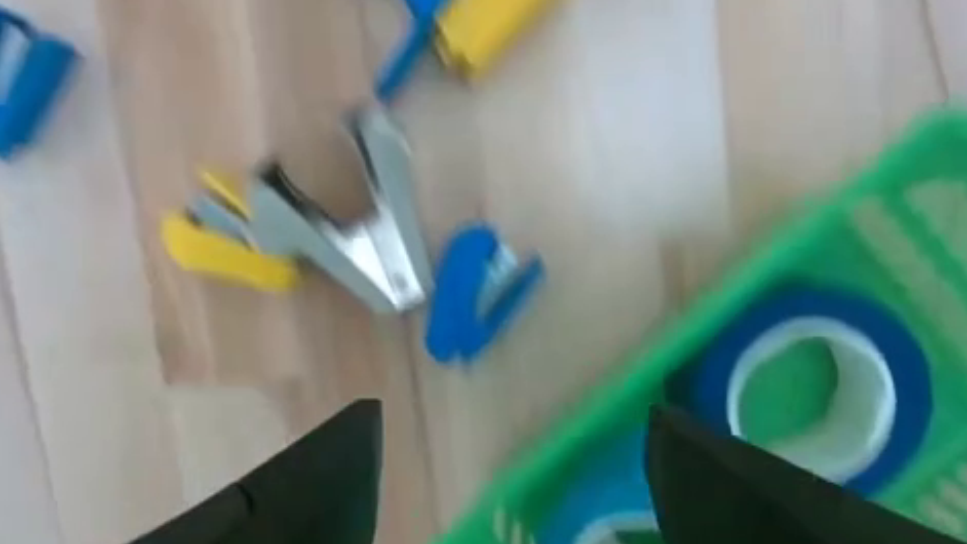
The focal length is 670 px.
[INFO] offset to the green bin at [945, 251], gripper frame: right 0.109 metres, up 0.014 metres and forward 0.060 metres
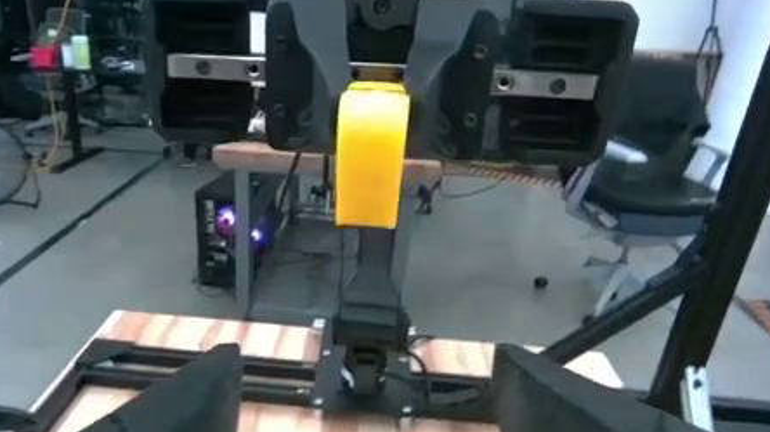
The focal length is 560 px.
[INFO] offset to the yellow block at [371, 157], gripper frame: right 0.003 metres, up 0.033 metres and forward 0.049 metres
